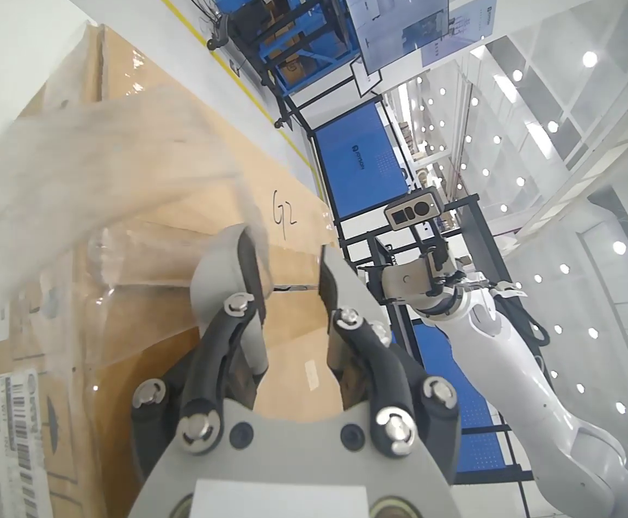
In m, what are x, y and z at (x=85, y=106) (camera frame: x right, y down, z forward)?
(-0.092, -0.061, 0.092)

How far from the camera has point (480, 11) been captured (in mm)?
2678

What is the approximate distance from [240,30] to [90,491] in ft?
9.358

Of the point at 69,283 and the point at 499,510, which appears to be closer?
the point at 69,283

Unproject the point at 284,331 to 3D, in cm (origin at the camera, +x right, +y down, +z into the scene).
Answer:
(-2.0, 5.1, 18.3)

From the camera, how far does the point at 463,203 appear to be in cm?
83.8

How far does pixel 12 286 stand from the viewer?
0.073m

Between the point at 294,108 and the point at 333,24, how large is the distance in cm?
125.1

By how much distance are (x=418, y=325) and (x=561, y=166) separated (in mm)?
3509

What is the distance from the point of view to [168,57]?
139.3cm

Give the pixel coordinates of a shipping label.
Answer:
[7, 424]

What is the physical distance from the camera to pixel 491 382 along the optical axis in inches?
14.41

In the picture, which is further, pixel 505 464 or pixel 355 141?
pixel 355 141

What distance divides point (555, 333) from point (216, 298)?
632.3cm

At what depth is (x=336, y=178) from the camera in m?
3.606

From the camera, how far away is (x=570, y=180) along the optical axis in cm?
367.8

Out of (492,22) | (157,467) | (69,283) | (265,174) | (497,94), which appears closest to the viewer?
(157,467)

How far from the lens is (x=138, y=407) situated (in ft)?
0.215
